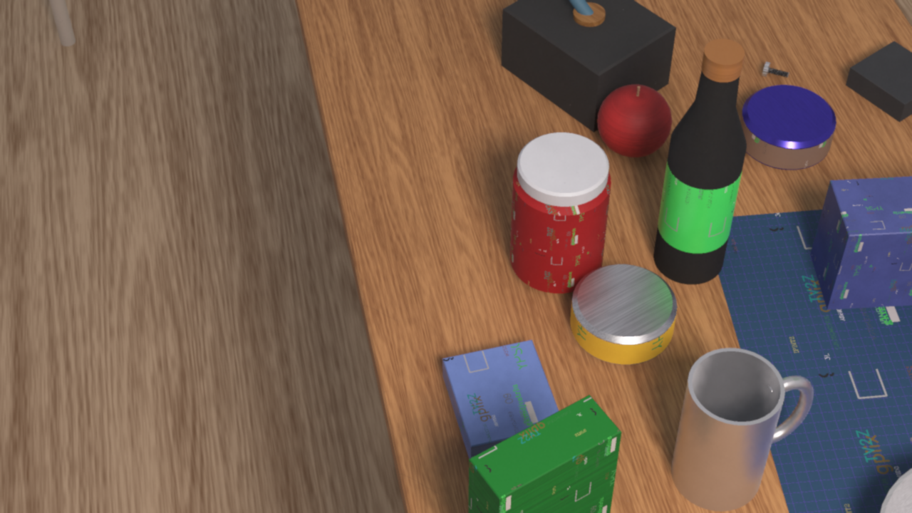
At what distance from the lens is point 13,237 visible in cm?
240.9

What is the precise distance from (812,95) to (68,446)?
128.0cm

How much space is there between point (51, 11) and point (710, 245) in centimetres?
195.7

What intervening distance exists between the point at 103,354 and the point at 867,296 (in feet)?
4.532

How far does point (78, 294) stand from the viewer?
2.326m

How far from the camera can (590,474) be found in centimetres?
94.1

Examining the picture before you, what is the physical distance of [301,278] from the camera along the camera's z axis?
2.347m

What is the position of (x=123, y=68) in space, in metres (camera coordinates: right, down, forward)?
(-0.621, -0.352, 2.695)

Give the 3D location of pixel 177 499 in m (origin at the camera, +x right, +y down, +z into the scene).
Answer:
(-0.399, 0.349, 2.068)

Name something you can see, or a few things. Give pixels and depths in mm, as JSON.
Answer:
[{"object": "can", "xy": [623, 314], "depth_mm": 1157}, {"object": "box", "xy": [885, 80], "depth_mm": 1360}]

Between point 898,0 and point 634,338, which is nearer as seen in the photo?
point 634,338

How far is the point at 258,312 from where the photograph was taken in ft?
7.544

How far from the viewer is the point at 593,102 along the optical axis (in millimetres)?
1322

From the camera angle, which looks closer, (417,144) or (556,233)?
(556,233)

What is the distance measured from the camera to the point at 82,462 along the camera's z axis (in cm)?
211.1

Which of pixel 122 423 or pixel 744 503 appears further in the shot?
pixel 122 423

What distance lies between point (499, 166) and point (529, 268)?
0.502 ft

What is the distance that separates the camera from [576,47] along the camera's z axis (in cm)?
131.8
